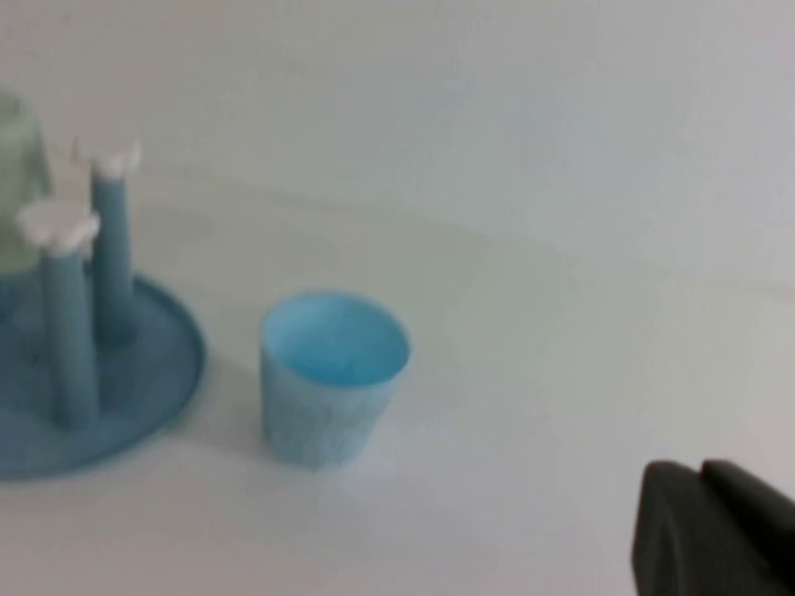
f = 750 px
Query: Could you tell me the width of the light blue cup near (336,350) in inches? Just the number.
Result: 2.8
